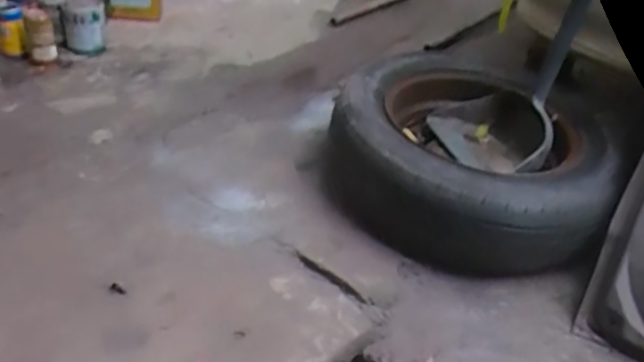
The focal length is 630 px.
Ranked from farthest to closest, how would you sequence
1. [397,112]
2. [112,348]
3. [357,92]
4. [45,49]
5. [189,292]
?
[45,49]
[397,112]
[357,92]
[189,292]
[112,348]

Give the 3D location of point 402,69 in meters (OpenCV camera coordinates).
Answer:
(0.173, -0.240, 1.345)

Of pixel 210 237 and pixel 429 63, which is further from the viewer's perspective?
pixel 429 63

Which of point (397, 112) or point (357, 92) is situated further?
point (397, 112)

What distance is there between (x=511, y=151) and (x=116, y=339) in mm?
944

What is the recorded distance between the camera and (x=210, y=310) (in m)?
0.982

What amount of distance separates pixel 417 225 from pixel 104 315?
1.772ft

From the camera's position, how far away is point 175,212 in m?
1.190

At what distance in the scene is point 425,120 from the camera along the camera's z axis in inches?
56.69

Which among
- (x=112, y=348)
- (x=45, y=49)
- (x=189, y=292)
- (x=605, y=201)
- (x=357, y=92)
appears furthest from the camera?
(x=45, y=49)

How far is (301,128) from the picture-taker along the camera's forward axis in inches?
55.95

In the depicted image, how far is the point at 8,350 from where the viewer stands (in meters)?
0.879

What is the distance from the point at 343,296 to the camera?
3.524ft

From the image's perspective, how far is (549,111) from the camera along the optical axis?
4.369 ft

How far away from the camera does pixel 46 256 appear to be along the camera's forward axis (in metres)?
1.078

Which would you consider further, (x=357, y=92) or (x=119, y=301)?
(x=357, y=92)

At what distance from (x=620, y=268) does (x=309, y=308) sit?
0.536 meters

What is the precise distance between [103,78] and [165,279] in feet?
2.490

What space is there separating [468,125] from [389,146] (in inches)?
14.76

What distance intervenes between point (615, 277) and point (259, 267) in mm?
610

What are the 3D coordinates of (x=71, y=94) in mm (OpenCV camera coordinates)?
(-615, -214, 1539)

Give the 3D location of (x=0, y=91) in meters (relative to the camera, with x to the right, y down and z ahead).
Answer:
(-0.738, -0.206, 1.438)

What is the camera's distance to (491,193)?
1068 millimetres
